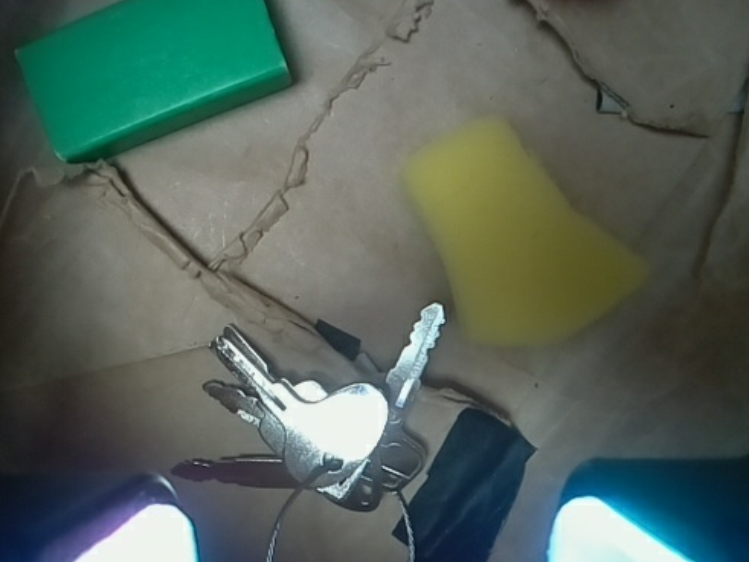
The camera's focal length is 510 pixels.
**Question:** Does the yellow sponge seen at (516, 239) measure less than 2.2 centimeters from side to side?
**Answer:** no

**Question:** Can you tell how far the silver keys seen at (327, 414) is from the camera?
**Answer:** 13.4 centimeters

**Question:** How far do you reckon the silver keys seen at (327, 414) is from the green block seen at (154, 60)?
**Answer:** 9.7 centimeters

